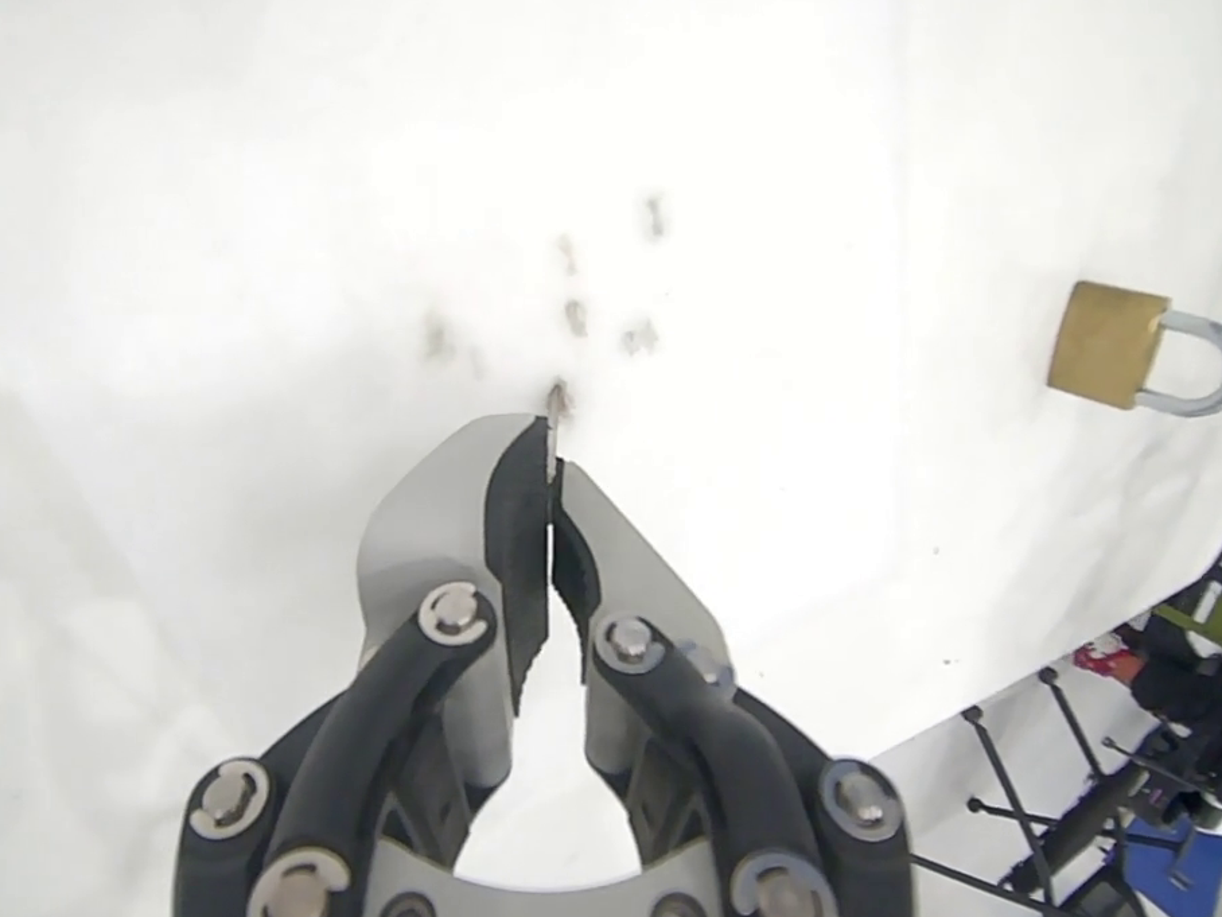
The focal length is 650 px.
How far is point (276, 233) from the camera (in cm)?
12.0
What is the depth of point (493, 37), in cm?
12.1
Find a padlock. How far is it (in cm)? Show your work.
Position in the image: (1109, 334)
Endpoints: (1142, 406), (1168, 298)
Apparent size = √((1168 − 1142)² + (406 − 298)²) = 111 px
Actual size ≈ 4.1 cm
Distance = focal length × actual size / apparent size = 650 × 4.1 / 111 = 24.0 cm
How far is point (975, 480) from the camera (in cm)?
27.6
